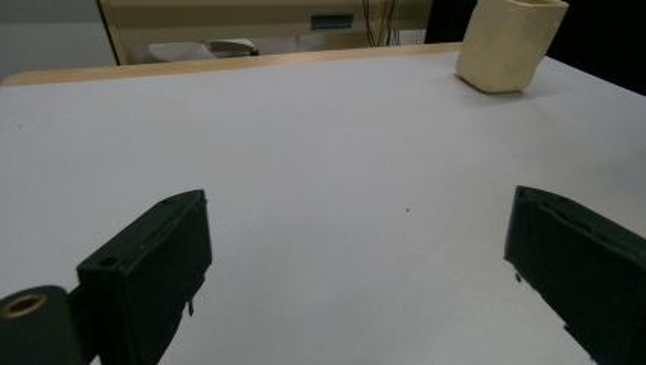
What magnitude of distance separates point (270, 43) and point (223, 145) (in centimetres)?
207.9

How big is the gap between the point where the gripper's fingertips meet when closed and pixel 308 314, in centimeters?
9.8

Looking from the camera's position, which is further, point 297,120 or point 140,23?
point 140,23

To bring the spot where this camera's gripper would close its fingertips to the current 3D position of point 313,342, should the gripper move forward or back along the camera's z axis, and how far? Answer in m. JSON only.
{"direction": "forward", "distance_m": 0.058}

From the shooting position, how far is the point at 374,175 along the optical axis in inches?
11.17

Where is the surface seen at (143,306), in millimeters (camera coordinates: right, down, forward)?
(-34, 24, 62)

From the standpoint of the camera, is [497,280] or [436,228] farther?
[436,228]

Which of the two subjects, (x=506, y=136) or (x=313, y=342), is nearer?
(x=313, y=342)

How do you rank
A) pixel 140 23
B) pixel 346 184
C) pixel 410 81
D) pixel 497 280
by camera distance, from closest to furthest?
pixel 497 280 → pixel 346 184 → pixel 410 81 → pixel 140 23

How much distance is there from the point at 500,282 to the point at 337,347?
0.115 metres

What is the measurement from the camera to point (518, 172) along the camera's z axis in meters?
0.303

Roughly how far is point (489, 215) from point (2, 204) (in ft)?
1.154

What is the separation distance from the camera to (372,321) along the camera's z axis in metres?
0.183

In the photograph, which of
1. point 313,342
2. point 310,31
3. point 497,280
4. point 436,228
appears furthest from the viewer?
point 310,31

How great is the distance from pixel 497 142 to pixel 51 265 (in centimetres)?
38.4

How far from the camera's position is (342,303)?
190 mm

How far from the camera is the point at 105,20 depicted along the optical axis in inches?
45.69

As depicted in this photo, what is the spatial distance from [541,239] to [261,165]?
0.232 meters

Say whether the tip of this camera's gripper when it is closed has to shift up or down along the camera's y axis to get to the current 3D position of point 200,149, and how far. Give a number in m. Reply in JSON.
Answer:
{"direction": "up", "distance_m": 0.037}

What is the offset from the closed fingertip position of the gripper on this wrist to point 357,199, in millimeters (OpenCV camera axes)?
(17, 6, 145)

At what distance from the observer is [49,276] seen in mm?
188

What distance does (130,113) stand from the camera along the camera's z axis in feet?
1.078

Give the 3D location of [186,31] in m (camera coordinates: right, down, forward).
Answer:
(-0.542, -0.601, 1.300)

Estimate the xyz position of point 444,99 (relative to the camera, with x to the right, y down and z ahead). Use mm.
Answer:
(151, -104, 413)

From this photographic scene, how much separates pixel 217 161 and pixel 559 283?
256 mm

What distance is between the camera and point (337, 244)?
0.733 ft

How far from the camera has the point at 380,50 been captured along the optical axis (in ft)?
1.902
